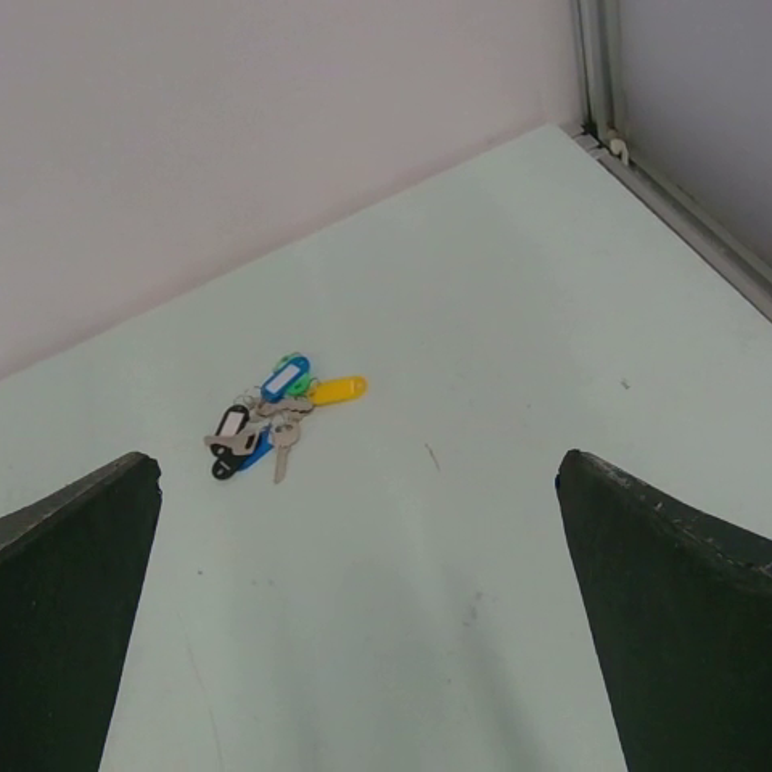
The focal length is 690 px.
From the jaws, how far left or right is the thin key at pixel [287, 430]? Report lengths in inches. 2.3 in to the left
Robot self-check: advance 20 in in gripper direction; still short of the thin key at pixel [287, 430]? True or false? False
